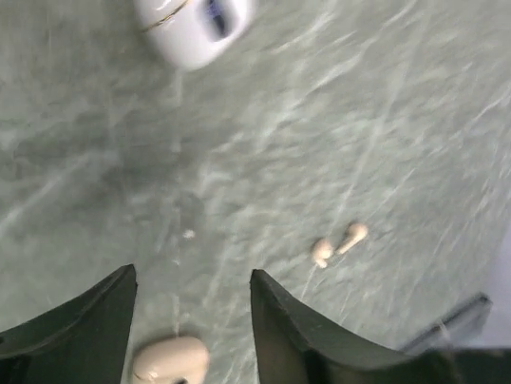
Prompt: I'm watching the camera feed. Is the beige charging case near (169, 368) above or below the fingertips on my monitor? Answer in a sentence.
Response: In the photo, the beige charging case near (169, 368) is below the fingertips.

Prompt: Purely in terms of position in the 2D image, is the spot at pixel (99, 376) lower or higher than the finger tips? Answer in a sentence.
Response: The spot at pixel (99, 376) is lower in the 2D image.

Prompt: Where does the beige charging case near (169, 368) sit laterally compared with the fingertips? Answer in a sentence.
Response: The arm's lateral step to align the jaws with the beige charging case near (169, 368) is 18 mm left.

